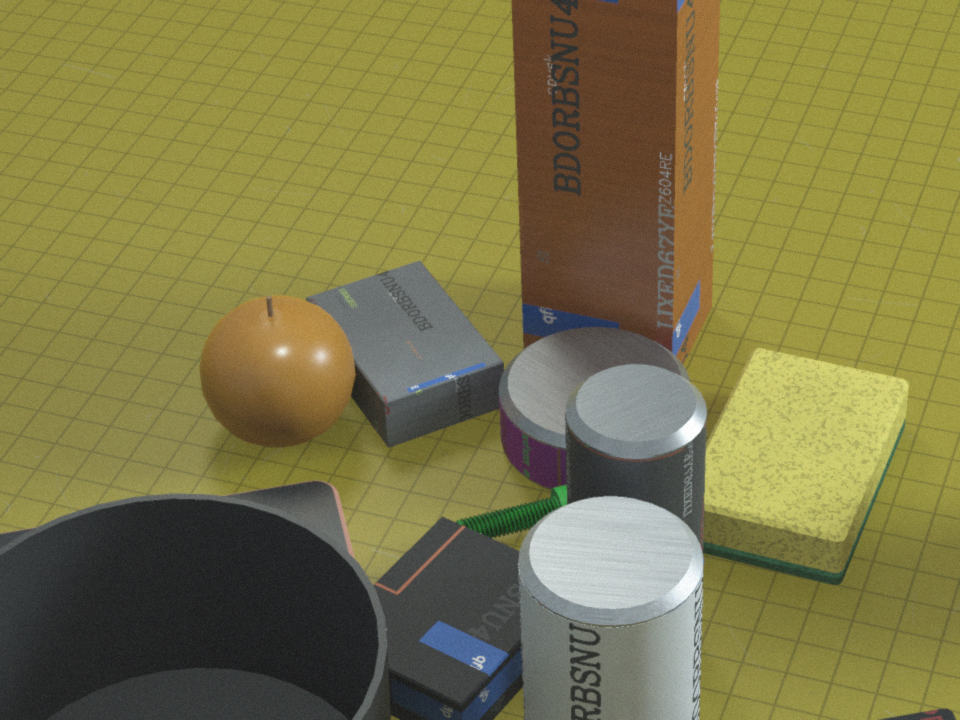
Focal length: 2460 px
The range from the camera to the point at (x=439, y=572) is 1006 millimetres.
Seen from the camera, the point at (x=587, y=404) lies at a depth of 920 millimetres.
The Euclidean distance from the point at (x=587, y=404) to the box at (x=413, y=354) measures 210 millimetres.
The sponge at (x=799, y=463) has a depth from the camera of 1049 millimetres.
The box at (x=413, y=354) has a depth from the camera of 1117 millimetres.
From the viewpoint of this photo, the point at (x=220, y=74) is 1359 millimetres away.
